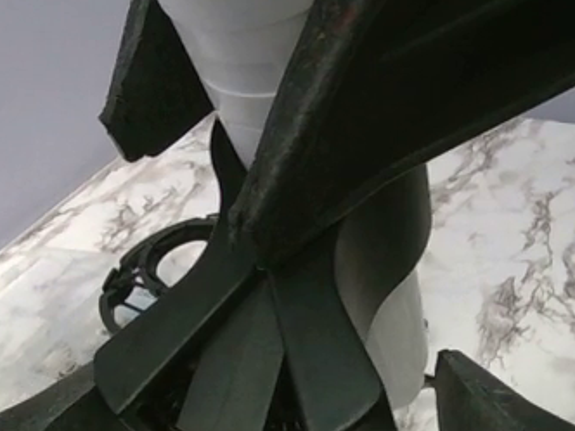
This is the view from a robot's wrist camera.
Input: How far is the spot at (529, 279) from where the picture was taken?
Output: Roughly 0.575 metres
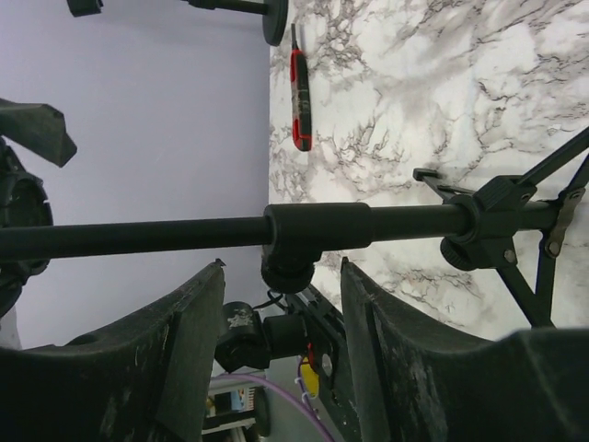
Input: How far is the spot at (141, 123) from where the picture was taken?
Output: Roughly 0.673 metres
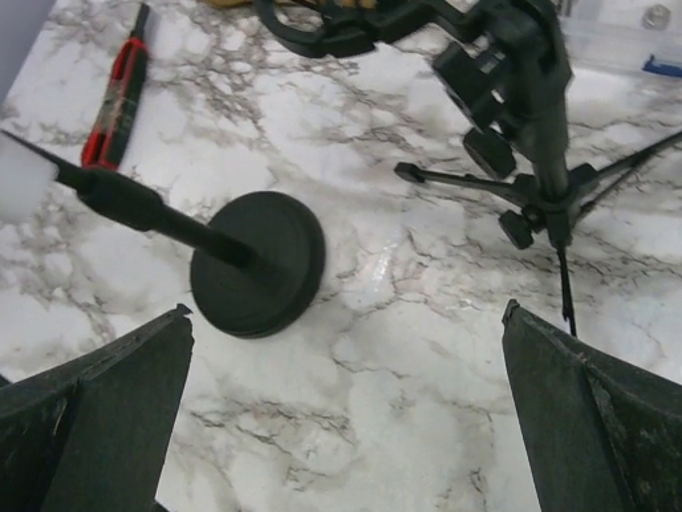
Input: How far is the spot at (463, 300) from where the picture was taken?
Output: Roughly 0.319 metres
